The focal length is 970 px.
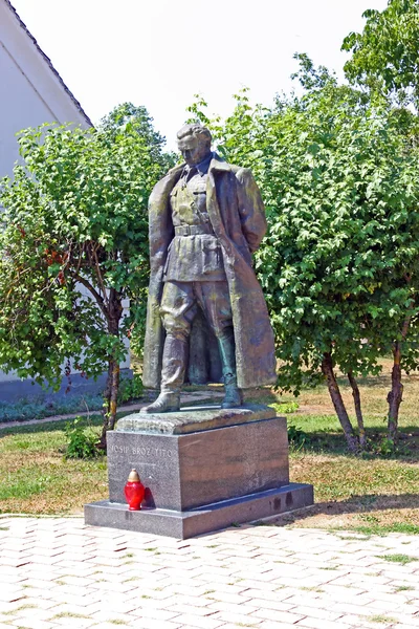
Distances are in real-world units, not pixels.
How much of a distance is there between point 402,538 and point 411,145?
17067mm

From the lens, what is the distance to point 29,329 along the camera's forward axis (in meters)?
10.7

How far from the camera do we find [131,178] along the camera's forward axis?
10.7 metres

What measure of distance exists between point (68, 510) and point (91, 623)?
3.28 metres

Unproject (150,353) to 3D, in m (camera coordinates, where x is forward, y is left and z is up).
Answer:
(7.46, 0.45, -0.30)

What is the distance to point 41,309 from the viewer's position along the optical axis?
10586 millimetres

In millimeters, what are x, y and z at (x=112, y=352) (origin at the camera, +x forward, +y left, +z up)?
(10594, 1054, -416)

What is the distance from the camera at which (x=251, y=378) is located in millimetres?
7184

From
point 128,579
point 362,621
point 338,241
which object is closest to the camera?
point 362,621

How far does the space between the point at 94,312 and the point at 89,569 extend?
5504 millimetres

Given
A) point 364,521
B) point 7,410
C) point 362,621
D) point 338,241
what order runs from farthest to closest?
1. point 7,410
2. point 338,241
3. point 364,521
4. point 362,621

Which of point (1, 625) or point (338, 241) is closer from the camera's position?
point (1, 625)

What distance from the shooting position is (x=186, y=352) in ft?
24.3

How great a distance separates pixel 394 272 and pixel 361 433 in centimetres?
186

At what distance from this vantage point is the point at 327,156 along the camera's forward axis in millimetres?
10547

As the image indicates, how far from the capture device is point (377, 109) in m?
10.7

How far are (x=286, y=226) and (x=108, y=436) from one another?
151 inches

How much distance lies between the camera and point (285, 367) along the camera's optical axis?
1086cm

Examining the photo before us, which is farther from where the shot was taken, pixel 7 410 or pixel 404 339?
pixel 7 410

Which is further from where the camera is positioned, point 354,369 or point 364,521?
point 354,369

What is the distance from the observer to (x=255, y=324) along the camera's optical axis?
7227 millimetres

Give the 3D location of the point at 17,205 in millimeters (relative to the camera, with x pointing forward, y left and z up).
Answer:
(10867, 2145, 1210)

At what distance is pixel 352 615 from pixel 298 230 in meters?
5.88
